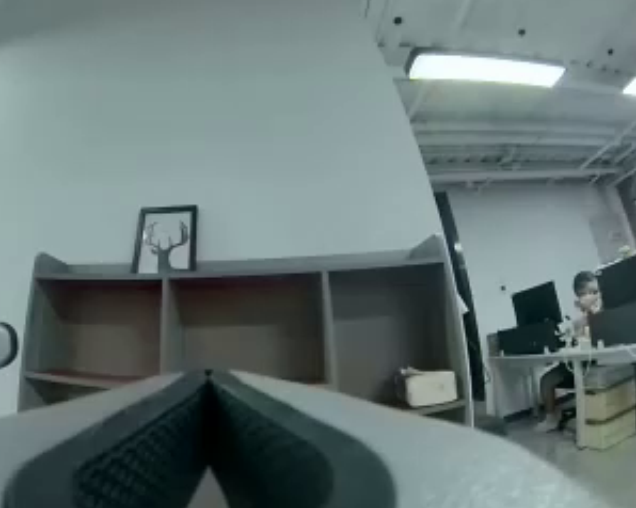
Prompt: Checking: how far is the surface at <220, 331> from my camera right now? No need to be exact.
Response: 69 cm

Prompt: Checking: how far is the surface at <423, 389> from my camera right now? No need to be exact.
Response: 61 cm

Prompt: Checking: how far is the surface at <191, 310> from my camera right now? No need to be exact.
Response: 69 cm

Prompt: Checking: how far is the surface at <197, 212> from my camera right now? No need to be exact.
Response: 76 cm

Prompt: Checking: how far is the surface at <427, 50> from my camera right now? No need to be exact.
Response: 167 cm

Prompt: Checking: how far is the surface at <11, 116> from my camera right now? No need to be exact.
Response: 75 cm

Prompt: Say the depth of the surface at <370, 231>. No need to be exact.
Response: 83 cm

